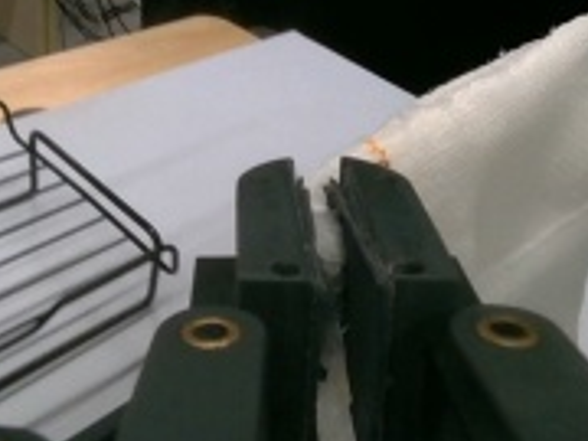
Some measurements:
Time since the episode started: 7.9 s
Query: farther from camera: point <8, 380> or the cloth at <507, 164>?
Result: point <8, 380>
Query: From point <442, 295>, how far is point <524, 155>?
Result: ~86 millimetres
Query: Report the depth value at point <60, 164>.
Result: That's 427 millimetres.
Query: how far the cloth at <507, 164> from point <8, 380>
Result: Around 239 millimetres.
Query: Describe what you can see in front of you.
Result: My dark gripper fingers are in the foreground, with white fabric between them and spreading out to the right. A black wire rack sits on the left over a pale, flat surface. Behind that is a light wooden surface, and the background is mostly dark.
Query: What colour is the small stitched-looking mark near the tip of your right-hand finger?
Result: Orange
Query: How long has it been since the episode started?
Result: 7.9 s
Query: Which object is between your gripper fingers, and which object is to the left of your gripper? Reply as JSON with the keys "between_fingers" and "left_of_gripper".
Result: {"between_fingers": "white cloth", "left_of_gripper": "black wire rack"}
